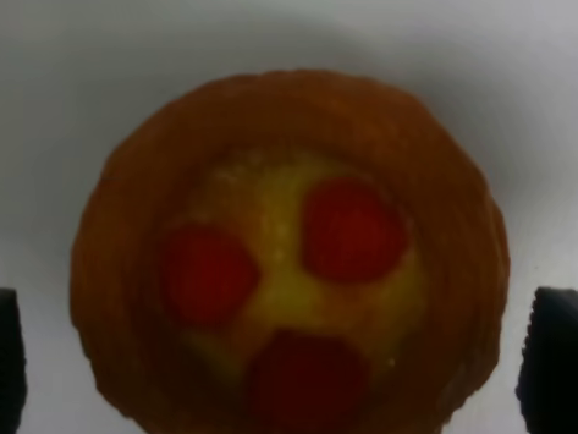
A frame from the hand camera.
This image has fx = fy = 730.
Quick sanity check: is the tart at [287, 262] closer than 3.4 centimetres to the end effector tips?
yep
